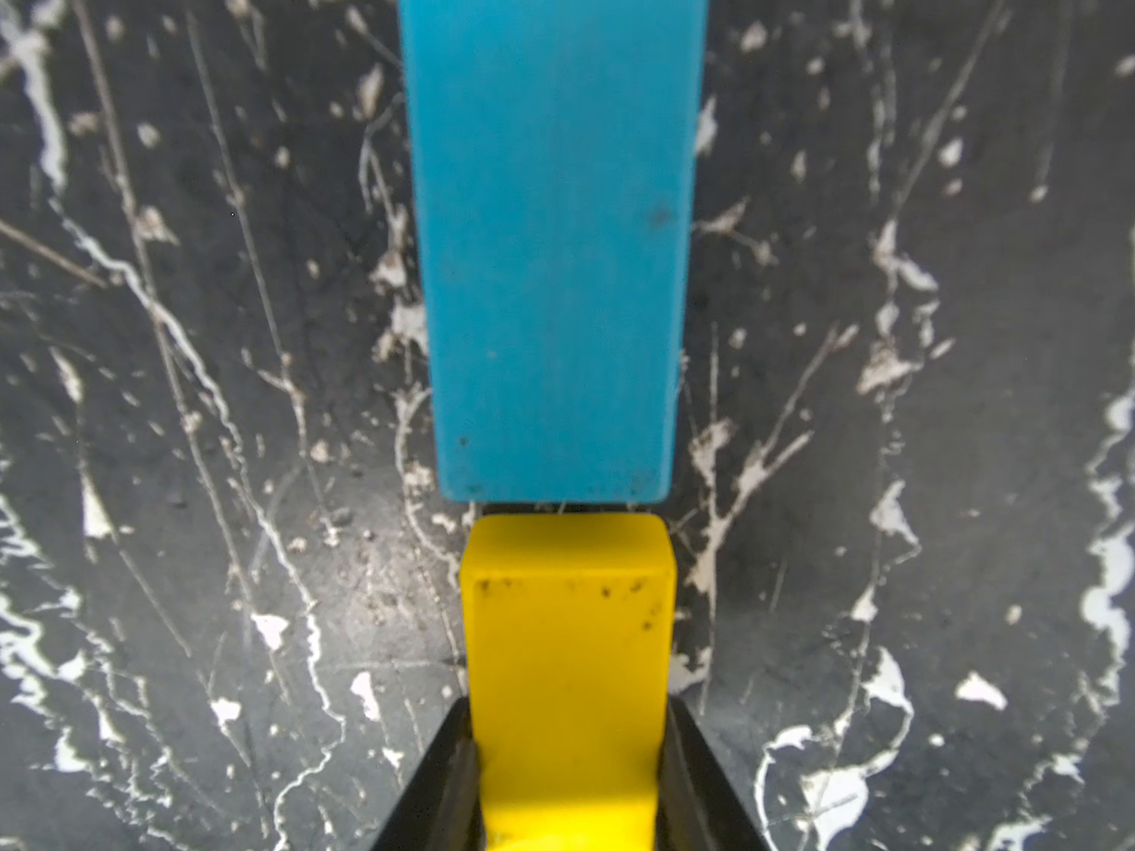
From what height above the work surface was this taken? Approximately 7.3 cm.
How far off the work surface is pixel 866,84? Approximately 0.0 cm.
